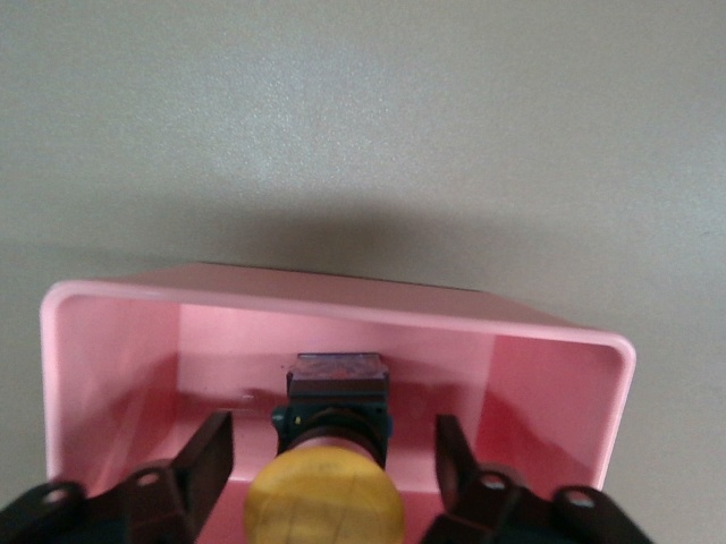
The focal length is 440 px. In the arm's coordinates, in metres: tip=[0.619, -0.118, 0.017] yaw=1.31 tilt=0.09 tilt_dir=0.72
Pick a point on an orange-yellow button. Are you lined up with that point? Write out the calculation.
Orange-yellow button: at (324, 500)
Where the gripper would land: (335, 406)
Gap right in the image ≈ -0.004 m
Gap up in the image ≈ 0.018 m (measured parallel to the ground, though from here the point appears below the landing spot)
Image right, in the arm's axes = (cos(yaw), sin(yaw)) = (cos(1.31), sin(1.31)) = (0.258, 0.966)
Image up, in the arm's axes = (-sin(yaw), cos(yaw)) = (-0.966, 0.258)
Move = gap right × image right + gap up × image up = -0.004 × (0.258, 0.966) + 0.018 × (-0.966, 0.258) = (-0.018, 0.001) m
Goal = tip + move = (0.619, -0.118) + (-0.018, 0.001) = (0.601, -0.117) m
Length of the move = √((-0.018)² + 0.001²) = 0.018 m
Lined up (within 0.02 m)? 0.018 < 0.02, so yes
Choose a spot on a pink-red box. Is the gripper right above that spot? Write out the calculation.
Pink-red box: at (126, 339)
Where the gripper would land: (335, 406)
Gap right in the image ≈ -0.062 m
Gap up in the image ≈ 0.047 m
Image right, in the arm's axes = (cos(yaw), sin(yaw)) = (cos(1.31), sin(1.31)) = (0.258, 0.966)
Image up, in the arm's axes = (-sin(yaw), cos(yaw)) = (-0.966, 0.258)
Move = gap right × image right + gap up × image up = -0.062 × (0.258, 0.966) + 0.047 × (-0.966, 0.258) = (-0.061, -0.048) m
Goal = tip + move = (0.619, -0.118) + (-0.061, -0.048) = (0.558, -0.166) m
Length of the move = √((-0.061)² + (-0.048)²) = 0.078 m
Lined up (within 0.02 m)? 0.078 ≥ 0.02, so no
